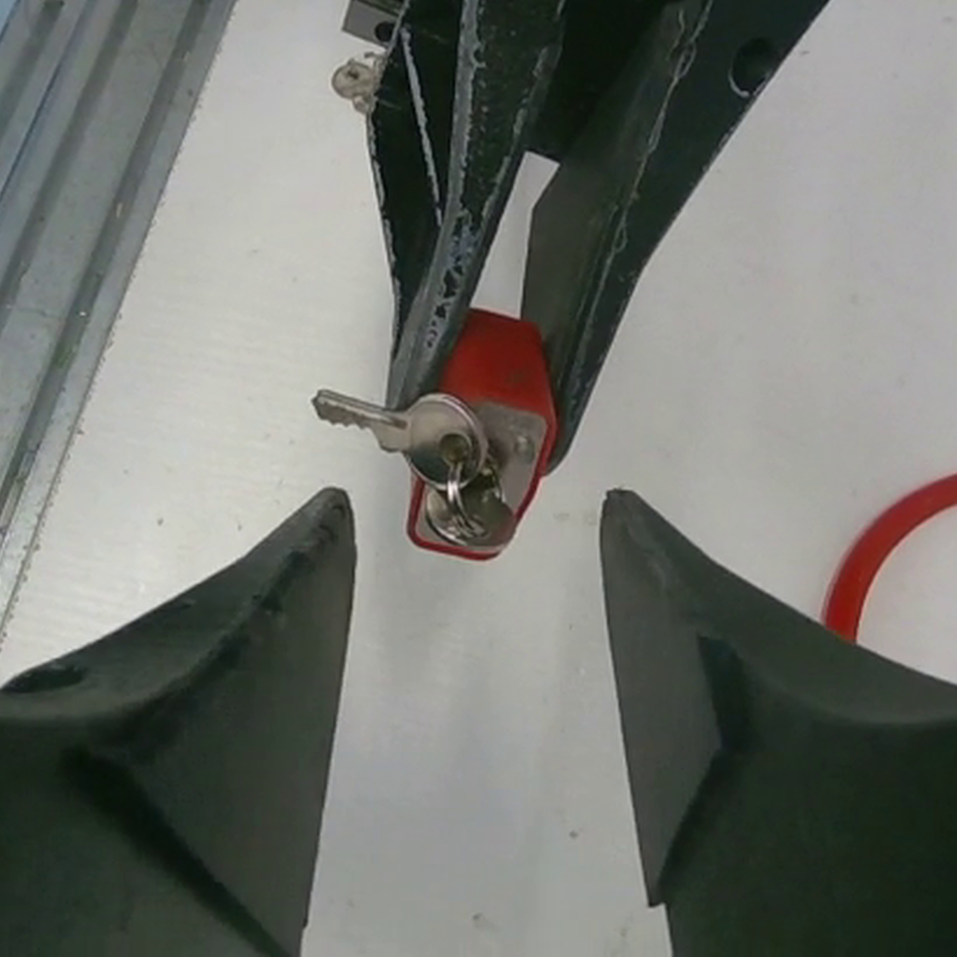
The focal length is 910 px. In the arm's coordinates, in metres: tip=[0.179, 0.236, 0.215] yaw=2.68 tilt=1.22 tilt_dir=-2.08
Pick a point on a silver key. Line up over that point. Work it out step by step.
Silver key: at (442, 437)
Going straight down, the gripper lands at: (480, 510)
Offset right in the image ≈ -0.008 m
Offset up in the image ≈ 0.009 m
Image right, in the arm's axes = (cos(yaw), sin(yaw)) = (cos(2.68), sin(2.68)) = (-0.895, 0.445)
Image up, in the arm's axes = (-sin(yaw), cos(yaw)) = (-0.445, -0.895)
Move = offset right * image right + offset up * image up = -0.008 * (-0.895, 0.445) + 0.009 * (-0.445, -0.895) = (0.003, -0.012) m
Goal = tip + move = (0.179, 0.236) + (0.003, -0.012) = (0.182, 0.224) m
Distance to move = sqrt(0.003^2 + (-0.012)^2) = 0.012 m
Already lined up (within 0.02 m)? 0.012 < 0.02, so yes
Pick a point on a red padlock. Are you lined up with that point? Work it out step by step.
Red padlock: at (498, 367)
Going straight down, the gripper lands at: (480, 510)
Offset right in the image ≈ 0.002 m
Offset up in the image ≈ 0.023 m
Image right, in the arm's axes = (cos(yaw), sin(yaw)) = (cos(2.68), sin(2.68)) = (-0.895, 0.445)
Image up, in the arm's axes = (-sin(yaw), cos(yaw)) = (-0.445, -0.895)
Move = offset right * image right + offset up * image up = 0.002 * (-0.895, 0.445) + 0.023 * (-0.445, -0.895) = (-0.012, -0.020) m
Goal = tip + move = (0.179, 0.236) + (-0.012, -0.020) = (0.167, 0.216) m
Distance to move = sqrt((-0.012)^2 + (-0.020)^2) = 0.023 m
Lined up (within 0.02 m)? 0.023 >= 0.02, so no
